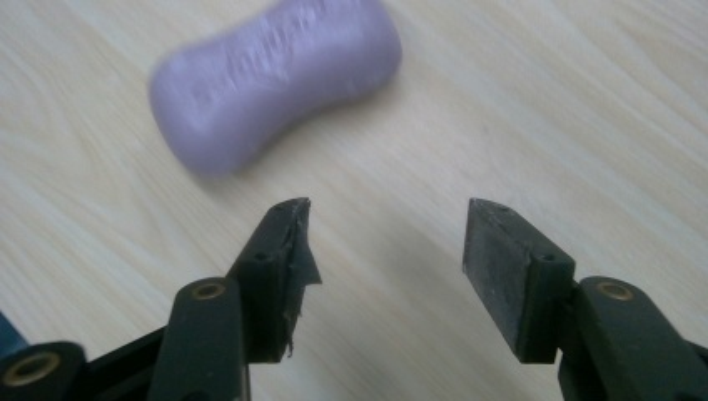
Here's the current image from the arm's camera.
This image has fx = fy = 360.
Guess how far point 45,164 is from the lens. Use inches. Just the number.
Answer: 6.4
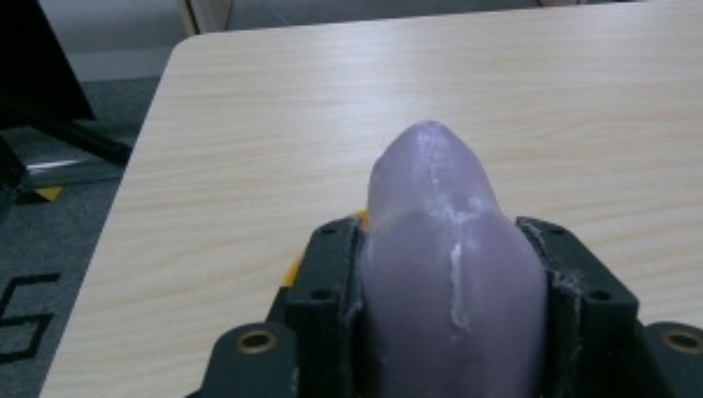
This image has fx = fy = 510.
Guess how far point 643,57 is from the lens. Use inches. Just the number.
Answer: 13.9
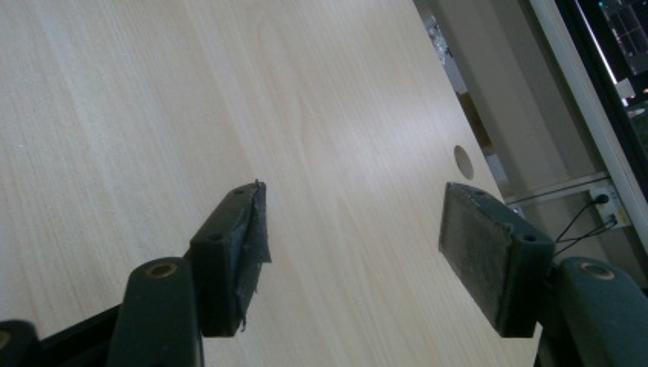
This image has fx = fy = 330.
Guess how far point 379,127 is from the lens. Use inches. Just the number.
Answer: 13.4
